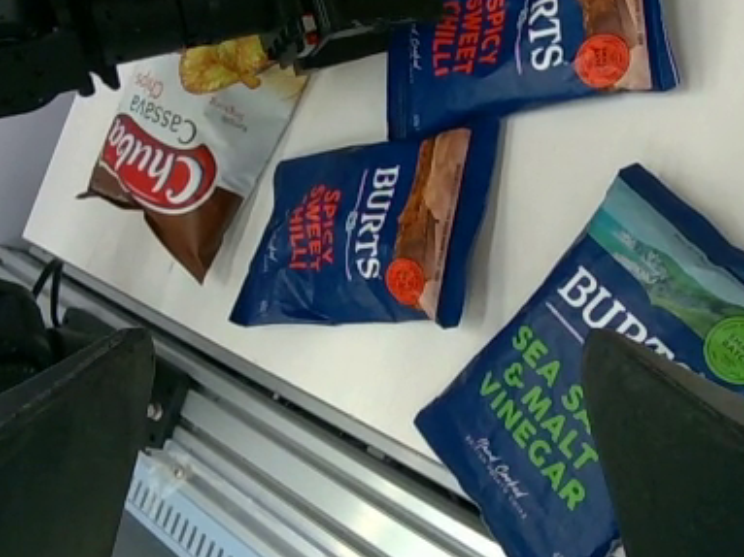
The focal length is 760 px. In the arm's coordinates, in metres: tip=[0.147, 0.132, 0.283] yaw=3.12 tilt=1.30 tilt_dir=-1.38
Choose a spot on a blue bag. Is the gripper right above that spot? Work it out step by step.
Blue bag: pixel (368, 241)
Spot straight below the gripper: (733, 441)
Gap right in the image: about -0.186 m
Gap up in the image: about 0.132 m
Image right, in the arm's axes = (cos(yaw), sin(yaw)) = (cos(3.12), sin(3.12)) = (-1.000, 0.022)
Image up, in the arm's axes = (-sin(yaw), cos(yaw)) = (-0.022, -1.000)
Move = gap right * image right + gap up * image up = -0.186 * (-1.000, 0.022) + 0.132 * (-0.022, -1.000) = (0.183, -0.136) m
New position = tip + move = (0.147, 0.132) + (0.183, -0.136) = (0.330, -0.004) m
Length of the move = sqrt(0.183^2 + (-0.136)^2) = 0.228 m
Lined up (within 0.02 m)? 0.228 >= 0.02, so no
